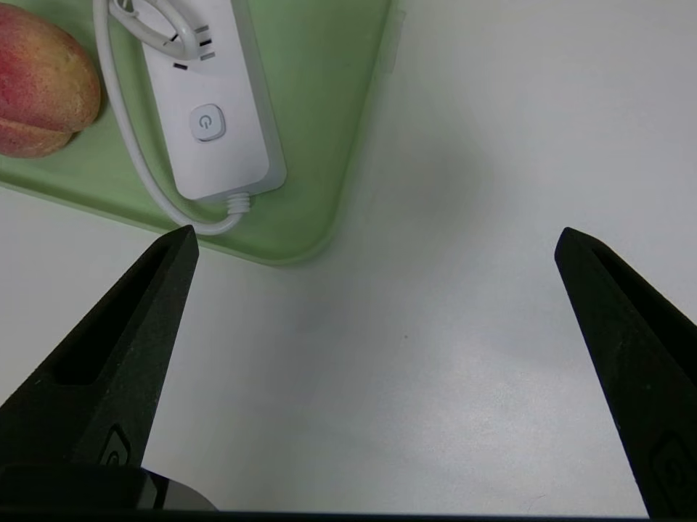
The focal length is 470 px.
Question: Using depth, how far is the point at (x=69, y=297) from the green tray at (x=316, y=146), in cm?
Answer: It comes to 17.4cm.

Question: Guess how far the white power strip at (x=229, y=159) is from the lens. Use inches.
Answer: 8.7in or so.

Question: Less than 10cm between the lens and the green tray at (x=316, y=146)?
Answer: No.

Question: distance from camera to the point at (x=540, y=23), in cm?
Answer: It's 22.5cm away.

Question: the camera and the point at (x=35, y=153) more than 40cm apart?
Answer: No.

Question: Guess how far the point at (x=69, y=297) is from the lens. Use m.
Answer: The camera is 0.275m from the point at (x=69, y=297).

